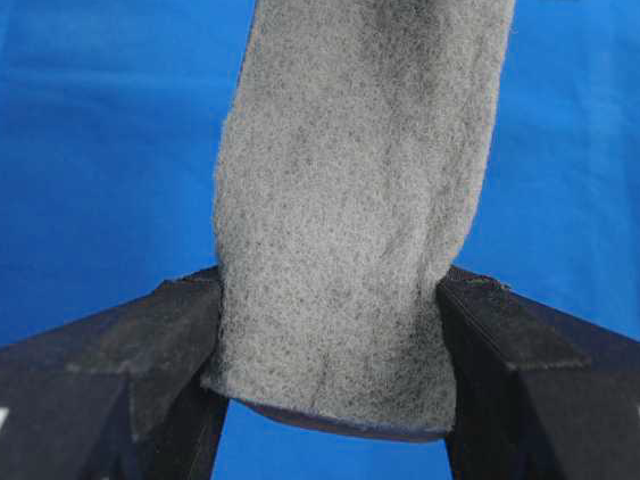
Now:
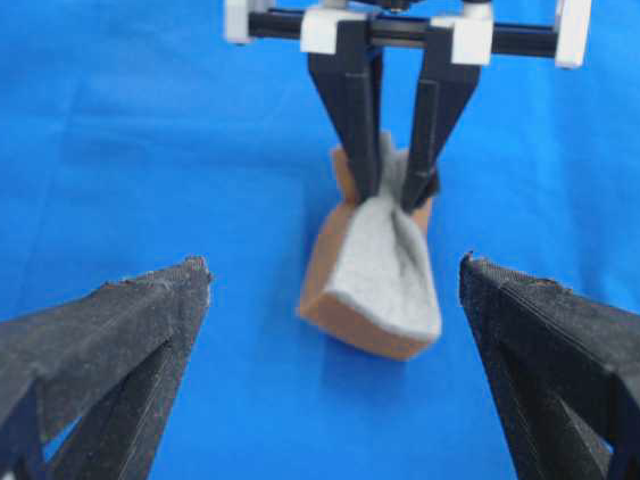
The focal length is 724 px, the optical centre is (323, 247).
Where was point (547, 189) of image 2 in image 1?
[603, 176]
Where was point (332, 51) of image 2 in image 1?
moved
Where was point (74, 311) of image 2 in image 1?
on the gripper
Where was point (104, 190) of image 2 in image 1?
[43, 169]
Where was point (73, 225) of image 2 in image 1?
[6, 218]
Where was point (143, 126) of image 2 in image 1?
[90, 80]
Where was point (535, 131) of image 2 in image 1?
[592, 94]
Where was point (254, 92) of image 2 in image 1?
[231, 33]
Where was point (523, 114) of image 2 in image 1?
[577, 70]
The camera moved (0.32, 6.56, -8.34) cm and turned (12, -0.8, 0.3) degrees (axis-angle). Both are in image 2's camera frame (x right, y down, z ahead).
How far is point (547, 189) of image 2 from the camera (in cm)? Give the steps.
Same point in image 1: (603, 176)
Lens distortion: small
Corrected for the turn = (603, 176) rotated by (-12, 0.8, -0.3) degrees = (615, 327)
Shift in y = 327 - 189 = 138 px
Pixels from centre = 327 - 247 = 80 px
Depth = (focal length * move down - pixels from centre * move ahead) / shift = (724 * 6.56 - 80 * (-8.34)) / 138 = (4749.44 - (-667.2)) / 138 = 5416.64 / 138 = 39.3 cm
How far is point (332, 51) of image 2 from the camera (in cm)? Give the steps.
Same point in image 1: it moved, so can't triangulate
Depth by eye ~ 28.7 cm
